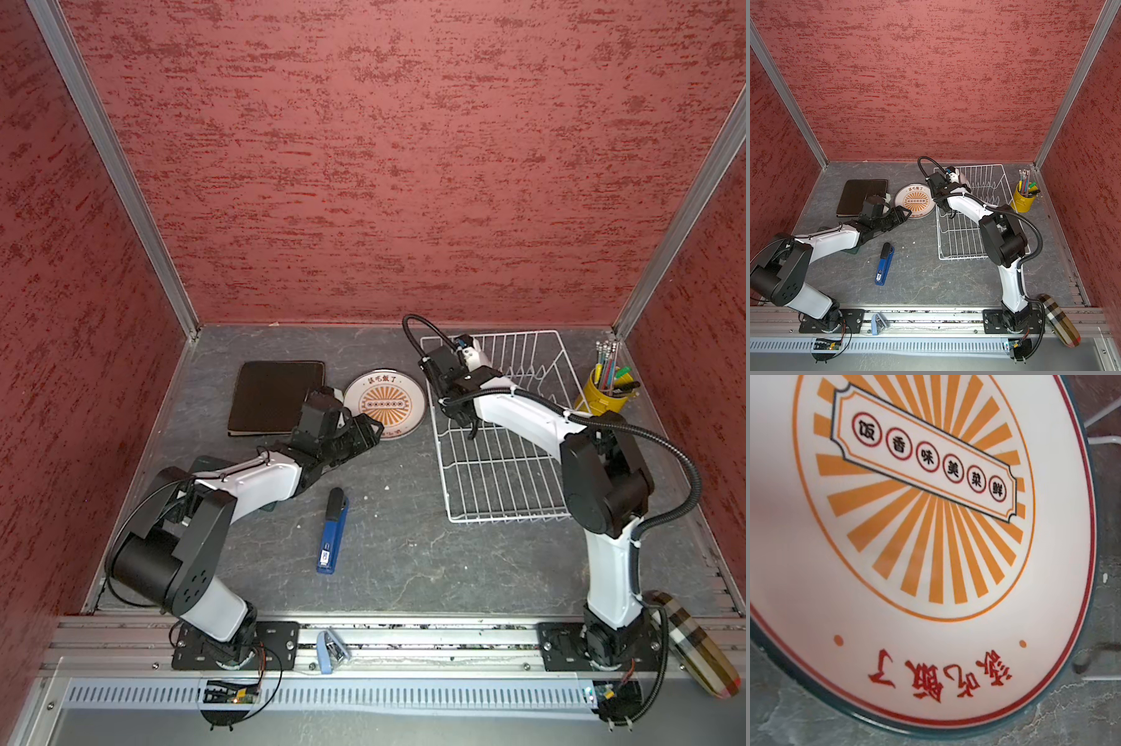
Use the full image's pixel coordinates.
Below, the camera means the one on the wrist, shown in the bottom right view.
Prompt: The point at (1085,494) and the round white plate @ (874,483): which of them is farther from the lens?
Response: point at (1085,494)

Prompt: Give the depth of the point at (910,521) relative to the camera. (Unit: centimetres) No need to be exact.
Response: 18

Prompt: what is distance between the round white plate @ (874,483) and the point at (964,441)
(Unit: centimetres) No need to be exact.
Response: 6

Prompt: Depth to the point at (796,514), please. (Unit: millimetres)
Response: 148

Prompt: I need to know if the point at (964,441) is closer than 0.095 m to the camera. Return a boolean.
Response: False

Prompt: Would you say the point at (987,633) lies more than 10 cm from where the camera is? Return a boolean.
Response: True

